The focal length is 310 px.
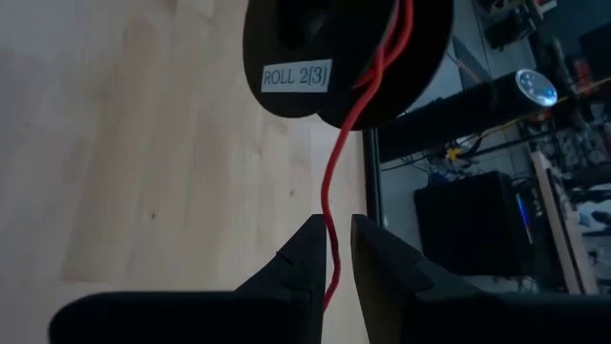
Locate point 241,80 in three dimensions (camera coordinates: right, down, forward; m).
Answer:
(-0.087, -0.121, 0.401)

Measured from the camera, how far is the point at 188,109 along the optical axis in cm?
34.1

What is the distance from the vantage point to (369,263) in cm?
8.0

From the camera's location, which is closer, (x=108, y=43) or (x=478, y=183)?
(x=108, y=43)

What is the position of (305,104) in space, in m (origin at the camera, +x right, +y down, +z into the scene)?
(-0.001, -0.021, 0.096)

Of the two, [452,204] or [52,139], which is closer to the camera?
[52,139]

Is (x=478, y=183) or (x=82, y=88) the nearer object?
(x=82, y=88)

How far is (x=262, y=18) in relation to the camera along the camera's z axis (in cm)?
11.4

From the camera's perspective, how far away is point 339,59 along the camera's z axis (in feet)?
0.286

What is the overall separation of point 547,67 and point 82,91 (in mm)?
2843

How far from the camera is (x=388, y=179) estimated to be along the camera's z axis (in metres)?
2.085

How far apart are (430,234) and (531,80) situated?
1.473 m

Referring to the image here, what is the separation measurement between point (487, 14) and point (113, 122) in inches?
245.90

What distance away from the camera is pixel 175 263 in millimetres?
292

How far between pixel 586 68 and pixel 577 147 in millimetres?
1831

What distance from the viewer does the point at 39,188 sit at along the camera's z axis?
0.238m

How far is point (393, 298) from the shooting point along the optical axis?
6.6 cm

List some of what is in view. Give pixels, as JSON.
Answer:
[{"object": "loose strand", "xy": [326, 195]}]
